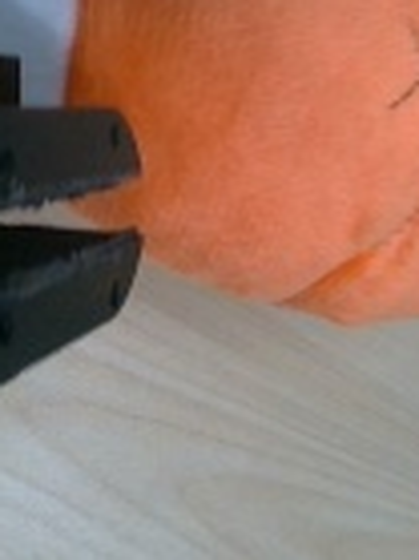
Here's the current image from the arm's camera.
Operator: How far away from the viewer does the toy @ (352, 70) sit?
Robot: 120 millimetres.
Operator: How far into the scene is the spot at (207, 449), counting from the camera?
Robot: 185 millimetres from the camera.
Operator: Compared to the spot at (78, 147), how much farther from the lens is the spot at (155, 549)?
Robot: Around 98 millimetres deeper.
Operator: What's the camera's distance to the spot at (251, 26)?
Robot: Looks like 114 millimetres.
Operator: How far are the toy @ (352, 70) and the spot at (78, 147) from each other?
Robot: Just about 49 millimetres.
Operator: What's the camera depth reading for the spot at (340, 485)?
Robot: About 206 millimetres from the camera.
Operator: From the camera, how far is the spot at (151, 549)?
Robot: Depth: 185 millimetres.
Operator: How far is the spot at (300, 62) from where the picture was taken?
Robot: It's about 117 millimetres away.
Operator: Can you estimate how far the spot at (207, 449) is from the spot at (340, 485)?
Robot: Straight line: 37 millimetres.
